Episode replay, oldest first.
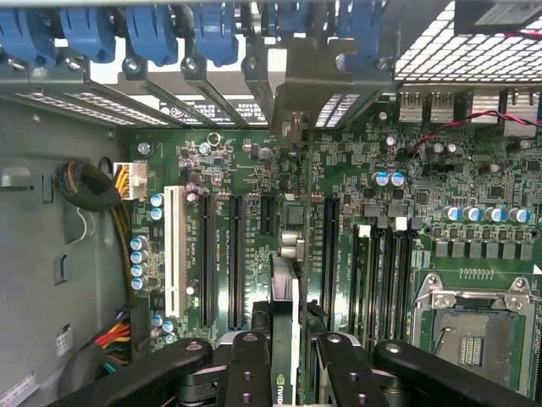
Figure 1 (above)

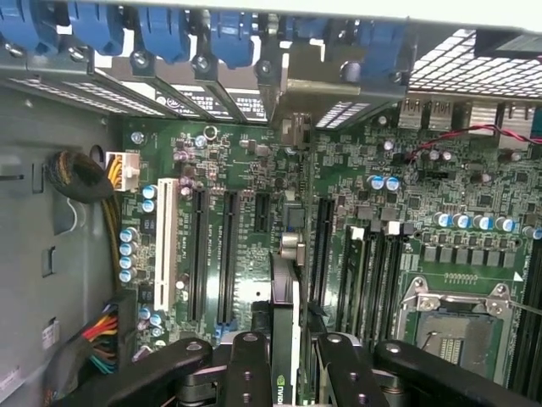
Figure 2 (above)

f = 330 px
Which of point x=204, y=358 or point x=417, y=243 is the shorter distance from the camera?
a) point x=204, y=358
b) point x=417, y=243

a)

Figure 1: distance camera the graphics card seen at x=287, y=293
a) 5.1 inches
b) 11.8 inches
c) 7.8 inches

a)

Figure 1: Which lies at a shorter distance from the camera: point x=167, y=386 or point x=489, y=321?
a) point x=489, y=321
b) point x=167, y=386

b)

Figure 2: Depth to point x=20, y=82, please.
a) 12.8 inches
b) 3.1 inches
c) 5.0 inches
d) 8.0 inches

c)

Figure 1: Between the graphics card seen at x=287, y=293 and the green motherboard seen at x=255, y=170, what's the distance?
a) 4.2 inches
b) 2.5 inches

a)

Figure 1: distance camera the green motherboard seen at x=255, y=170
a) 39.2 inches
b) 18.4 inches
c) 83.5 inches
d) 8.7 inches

d)

